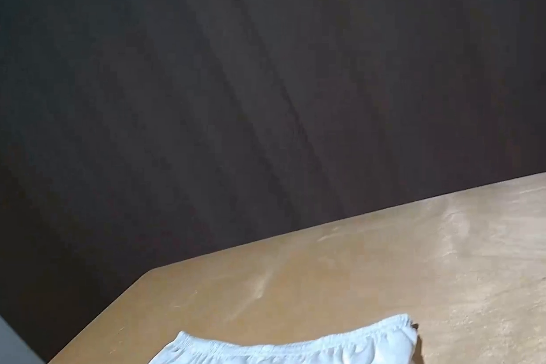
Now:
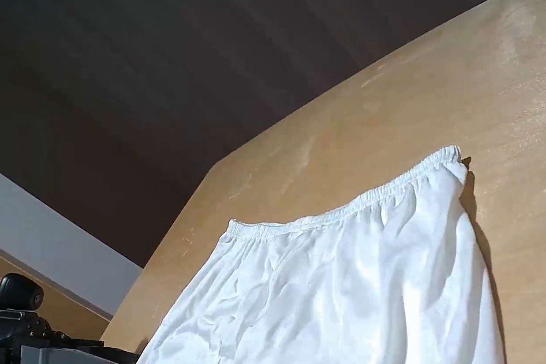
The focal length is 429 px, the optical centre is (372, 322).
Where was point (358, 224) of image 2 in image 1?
[322, 361]
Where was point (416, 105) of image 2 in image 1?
[370, 271]
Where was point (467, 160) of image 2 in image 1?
[416, 326]
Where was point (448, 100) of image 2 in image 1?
[399, 274]
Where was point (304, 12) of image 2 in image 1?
[259, 153]
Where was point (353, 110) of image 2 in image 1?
[310, 260]
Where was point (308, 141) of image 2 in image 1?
[264, 276]
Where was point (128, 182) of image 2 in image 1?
[37, 261]
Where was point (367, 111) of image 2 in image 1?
[324, 264]
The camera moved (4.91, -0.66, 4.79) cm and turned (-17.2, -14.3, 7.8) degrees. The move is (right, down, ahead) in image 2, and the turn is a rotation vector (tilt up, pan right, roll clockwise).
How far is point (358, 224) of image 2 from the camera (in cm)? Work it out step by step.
Match in image 1: (322, 361)
Lens distortion: small
With the camera's turn undone = (322, 361) rotated by (17.2, 14.3, -7.8) degrees = (427, 230)
Shift in x = 427 − 358 = 69 px
Pixels from centre = 427 − 372 = 55 px
Depth = (focal length × move right − pixels from centre × move ahead) ÷ shift = (429 × 4.91 − 55 × 4.79) ÷ 69 = (2106.39 − 263.45) ÷ 69 = 1842.94 ÷ 69 = 26.7 cm
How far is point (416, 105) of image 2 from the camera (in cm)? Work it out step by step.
Match in image 1: (370, 271)
Lens distortion: too large to triangulate
Estimated depth ≈ 32.9 cm
